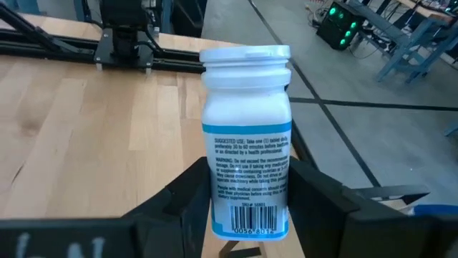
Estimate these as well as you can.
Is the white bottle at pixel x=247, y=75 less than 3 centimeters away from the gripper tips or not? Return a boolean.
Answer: false
